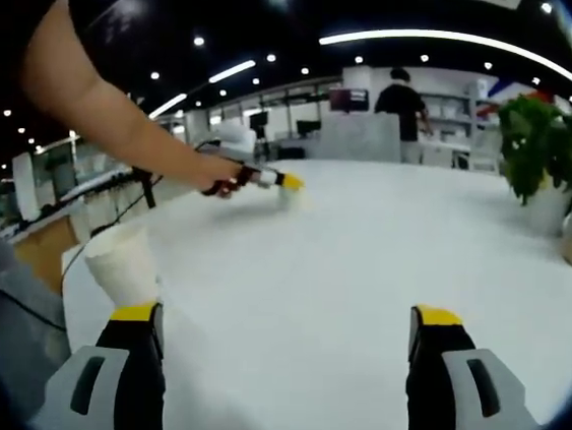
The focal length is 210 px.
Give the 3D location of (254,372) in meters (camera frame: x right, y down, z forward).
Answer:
(-0.025, 0.129, 0.141)

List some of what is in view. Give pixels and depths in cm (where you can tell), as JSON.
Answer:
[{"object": "small cup", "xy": [290, 195], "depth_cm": 48.0}, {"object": "plant", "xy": [548, 154]}]

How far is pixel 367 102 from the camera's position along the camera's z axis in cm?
266.8

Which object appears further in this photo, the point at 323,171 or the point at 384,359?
the point at 323,171

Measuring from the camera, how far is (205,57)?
3215 mm

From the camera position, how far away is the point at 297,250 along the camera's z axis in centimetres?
31.9

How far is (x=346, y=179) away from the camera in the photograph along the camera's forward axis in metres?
0.694

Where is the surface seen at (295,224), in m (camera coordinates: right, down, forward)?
(0.017, 0.017, 0.407)

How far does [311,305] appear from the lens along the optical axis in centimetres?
21.2

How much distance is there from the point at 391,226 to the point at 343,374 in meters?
0.287

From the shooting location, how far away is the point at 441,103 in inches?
129.77

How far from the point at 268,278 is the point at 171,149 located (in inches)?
10.15

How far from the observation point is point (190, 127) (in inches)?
211.93

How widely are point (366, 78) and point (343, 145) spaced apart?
4.488 m

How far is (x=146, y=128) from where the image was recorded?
0.263 metres

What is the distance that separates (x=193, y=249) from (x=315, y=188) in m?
0.394

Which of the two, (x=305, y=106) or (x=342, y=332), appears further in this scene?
(x=305, y=106)

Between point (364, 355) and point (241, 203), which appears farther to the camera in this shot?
point (241, 203)
